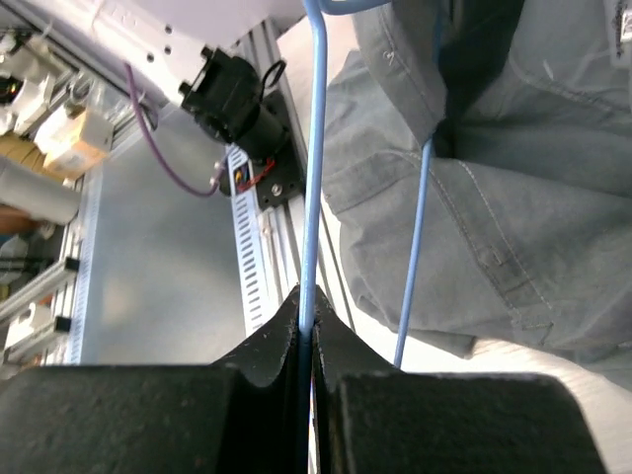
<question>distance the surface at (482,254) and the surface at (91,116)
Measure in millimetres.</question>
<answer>894 mm</answer>
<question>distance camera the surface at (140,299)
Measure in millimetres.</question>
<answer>583 mm</answer>
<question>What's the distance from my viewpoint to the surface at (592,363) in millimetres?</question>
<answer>243 mm</answer>
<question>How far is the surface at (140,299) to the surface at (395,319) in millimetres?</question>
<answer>429 mm</answer>
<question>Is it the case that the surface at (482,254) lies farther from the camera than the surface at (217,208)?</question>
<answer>No</answer>
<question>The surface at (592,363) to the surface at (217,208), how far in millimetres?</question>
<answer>467 mm</answer>
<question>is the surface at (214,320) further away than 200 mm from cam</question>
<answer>Yes</answer>
